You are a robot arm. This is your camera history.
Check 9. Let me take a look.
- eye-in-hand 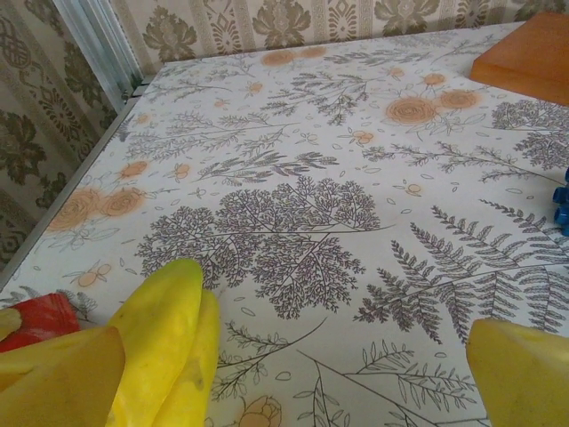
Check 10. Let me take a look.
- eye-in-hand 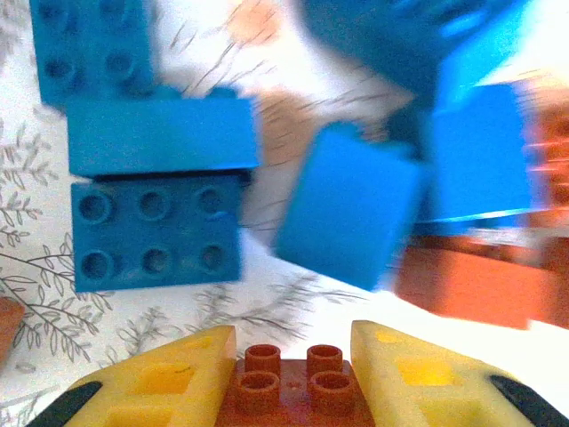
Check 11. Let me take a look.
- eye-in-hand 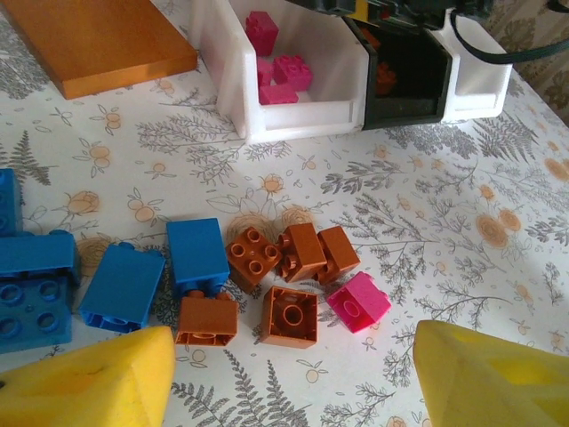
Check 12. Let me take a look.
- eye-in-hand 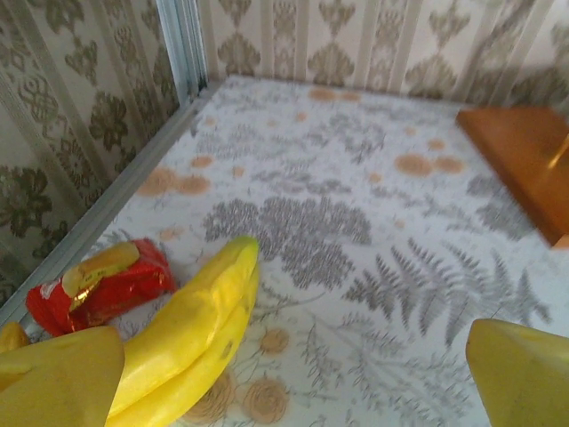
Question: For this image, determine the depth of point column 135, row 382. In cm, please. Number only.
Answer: 17.6

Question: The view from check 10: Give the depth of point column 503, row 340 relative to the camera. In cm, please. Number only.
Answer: 13.1

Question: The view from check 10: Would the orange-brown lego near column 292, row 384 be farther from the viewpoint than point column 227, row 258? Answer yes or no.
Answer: no

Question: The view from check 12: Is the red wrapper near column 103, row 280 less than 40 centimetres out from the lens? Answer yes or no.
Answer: yes

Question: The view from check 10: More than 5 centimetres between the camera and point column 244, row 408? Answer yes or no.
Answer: yes

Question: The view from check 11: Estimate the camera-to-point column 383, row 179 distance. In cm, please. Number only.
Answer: 34.6

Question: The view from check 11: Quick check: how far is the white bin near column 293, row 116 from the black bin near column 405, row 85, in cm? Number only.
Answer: 18.8

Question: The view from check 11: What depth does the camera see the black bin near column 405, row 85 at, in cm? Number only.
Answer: 40.1

